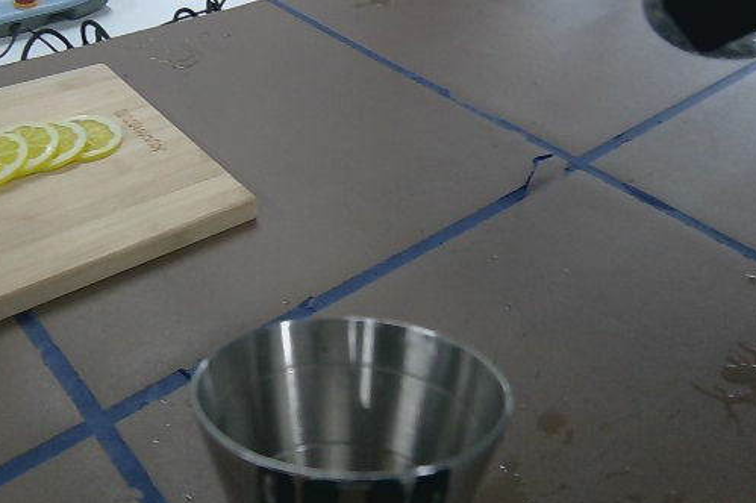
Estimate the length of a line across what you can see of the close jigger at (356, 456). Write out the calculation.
Real span ≈ 4.0 cm
Opposite edges: (212, 456), (490, 456)
Span in the image = 490 - 212 = 278 px
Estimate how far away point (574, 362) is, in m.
0.377
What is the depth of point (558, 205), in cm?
48.9
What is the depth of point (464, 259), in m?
0.441
